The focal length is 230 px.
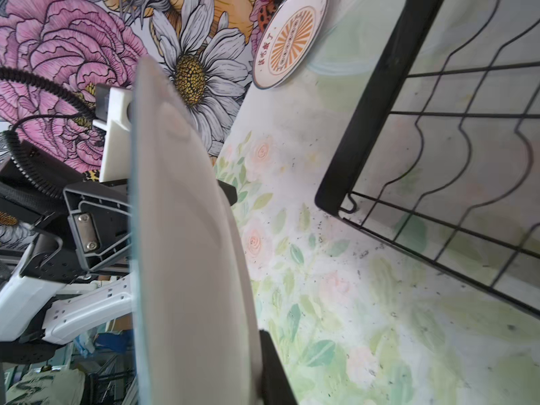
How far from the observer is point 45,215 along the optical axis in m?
0.210

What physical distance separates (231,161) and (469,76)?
1.402 ft

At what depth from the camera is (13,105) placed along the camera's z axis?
1.349ft

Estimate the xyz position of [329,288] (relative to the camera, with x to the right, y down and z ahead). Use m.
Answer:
(0.074, 0.104, 0.298)

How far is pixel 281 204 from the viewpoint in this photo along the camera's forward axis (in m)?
0.399

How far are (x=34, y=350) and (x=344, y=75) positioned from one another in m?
0.655

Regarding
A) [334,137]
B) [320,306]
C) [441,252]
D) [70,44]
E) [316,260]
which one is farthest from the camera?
[70,44]

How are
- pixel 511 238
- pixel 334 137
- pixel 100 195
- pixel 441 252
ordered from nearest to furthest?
pixel 100 195, pixel 511 238, pixel 441 252, pixel 334 137

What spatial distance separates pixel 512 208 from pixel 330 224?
0.162m

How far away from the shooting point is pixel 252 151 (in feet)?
1.661

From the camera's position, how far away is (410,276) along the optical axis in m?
0.241

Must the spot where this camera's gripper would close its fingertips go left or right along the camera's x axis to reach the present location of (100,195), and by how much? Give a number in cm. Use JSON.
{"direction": "left", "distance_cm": 11.2}

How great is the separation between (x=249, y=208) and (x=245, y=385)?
0.401 metres

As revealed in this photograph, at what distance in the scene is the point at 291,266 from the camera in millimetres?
349

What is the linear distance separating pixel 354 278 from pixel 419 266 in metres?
0.067

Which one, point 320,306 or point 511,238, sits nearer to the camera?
point 511,238

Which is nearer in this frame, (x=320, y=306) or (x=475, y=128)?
(x=475, y=128)

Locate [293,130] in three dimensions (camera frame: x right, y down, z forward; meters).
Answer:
(0.040, -0.120, 0.423)

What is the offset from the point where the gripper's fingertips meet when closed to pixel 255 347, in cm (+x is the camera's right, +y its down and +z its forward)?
(0.7, -0.9, -1.6)

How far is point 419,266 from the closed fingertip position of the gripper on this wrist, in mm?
215

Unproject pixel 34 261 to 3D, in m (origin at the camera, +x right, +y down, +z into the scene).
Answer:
(-0.274, 0.063, 0.230)

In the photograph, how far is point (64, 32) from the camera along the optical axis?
1.344ft

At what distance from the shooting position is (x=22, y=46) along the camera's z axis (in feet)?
1.272

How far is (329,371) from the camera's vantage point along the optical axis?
10.64 inches

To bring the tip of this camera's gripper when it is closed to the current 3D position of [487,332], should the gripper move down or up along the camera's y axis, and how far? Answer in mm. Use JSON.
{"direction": "down", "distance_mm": 42}

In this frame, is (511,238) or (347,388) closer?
(511,238)

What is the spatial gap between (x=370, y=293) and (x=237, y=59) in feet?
1.908
